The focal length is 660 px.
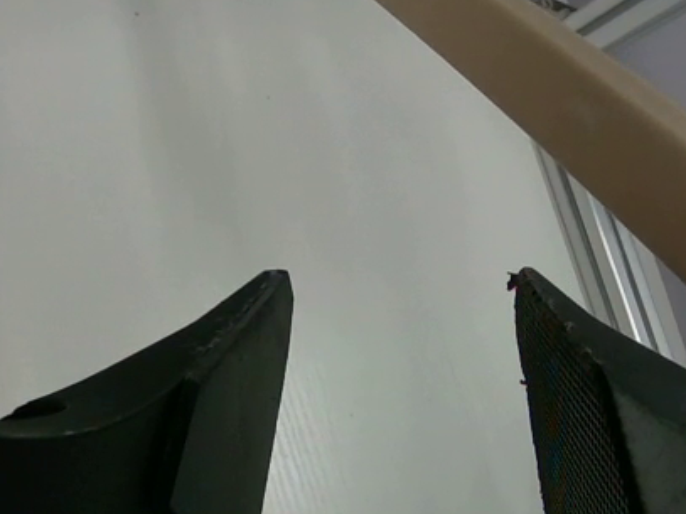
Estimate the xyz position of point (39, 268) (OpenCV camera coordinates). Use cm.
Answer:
(-18.0, 0.6, 40.7)

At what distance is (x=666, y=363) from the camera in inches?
3.60

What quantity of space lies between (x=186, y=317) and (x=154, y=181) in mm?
93

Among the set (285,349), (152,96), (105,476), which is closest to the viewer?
(105,476)

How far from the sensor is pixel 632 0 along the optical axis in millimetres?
473

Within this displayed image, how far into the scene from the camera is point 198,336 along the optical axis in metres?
0.108

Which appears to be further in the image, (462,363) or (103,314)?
(462,363)

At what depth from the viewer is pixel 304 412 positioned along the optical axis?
0.461 metres

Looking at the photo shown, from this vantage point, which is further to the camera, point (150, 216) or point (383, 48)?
point (383, 48)

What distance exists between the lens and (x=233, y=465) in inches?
4.23

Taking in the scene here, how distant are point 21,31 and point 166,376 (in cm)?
41.1

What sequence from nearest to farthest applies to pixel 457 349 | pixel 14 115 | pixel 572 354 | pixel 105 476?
pixel 105 476, pixel 572 354, pixel 14 115, pixel 457 349

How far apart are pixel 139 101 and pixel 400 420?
29.0 centimetres

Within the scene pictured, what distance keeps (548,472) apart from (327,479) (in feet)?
1.191

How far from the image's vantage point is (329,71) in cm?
51.4

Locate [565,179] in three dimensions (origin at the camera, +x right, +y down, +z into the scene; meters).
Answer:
(0.202, -0.070, 0.582)

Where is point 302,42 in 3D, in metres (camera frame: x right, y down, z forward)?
(-0.032, -0.168, 0.509)

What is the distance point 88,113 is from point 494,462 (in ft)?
1.275

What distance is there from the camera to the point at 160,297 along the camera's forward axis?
1.421 feet

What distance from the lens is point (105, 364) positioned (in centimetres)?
41.3

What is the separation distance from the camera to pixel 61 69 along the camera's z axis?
16.94 inches

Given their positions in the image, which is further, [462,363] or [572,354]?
[462,363]

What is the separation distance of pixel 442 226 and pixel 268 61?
0.189 m
